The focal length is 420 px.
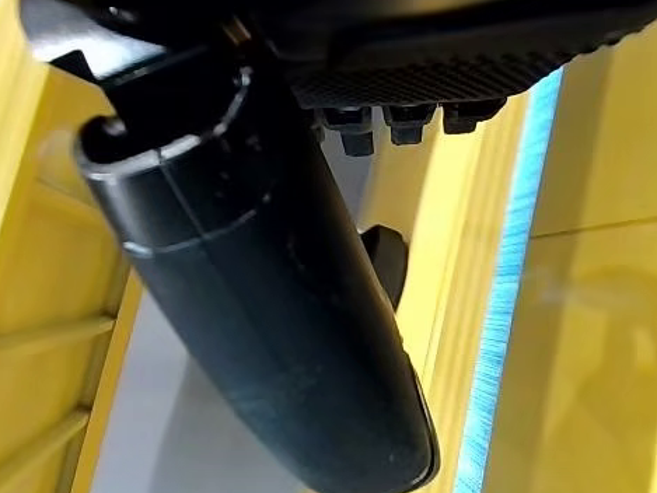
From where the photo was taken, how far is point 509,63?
62 mm

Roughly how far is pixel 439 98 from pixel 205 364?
0.212 ft

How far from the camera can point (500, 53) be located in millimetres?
59

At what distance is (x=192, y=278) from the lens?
0.066 metres

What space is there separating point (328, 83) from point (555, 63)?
1.40 inches

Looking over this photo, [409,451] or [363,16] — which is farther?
[409,451]

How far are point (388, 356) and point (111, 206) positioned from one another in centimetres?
5.6

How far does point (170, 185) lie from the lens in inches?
2.36

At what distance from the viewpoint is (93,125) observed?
67 mm

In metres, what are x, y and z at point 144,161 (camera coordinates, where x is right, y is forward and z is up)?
(-0.024, 0.059, 0.011)

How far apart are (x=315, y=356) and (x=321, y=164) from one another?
3.4 centimetres

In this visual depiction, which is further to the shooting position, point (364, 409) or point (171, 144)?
point (364, 409)

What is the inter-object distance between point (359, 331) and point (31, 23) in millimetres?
66

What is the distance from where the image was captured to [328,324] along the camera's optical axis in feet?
0.246

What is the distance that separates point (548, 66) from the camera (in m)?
0.063

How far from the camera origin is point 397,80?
2.66 inches

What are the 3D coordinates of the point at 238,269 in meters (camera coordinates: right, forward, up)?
(-0.014, 0.066, -0.004)

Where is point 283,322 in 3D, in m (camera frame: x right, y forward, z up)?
(-0.007, 0.072, -0.013)

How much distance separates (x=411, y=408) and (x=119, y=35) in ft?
0.280

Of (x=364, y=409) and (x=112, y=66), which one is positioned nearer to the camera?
(x=112, y=66)

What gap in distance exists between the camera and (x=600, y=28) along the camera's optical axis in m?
0.052
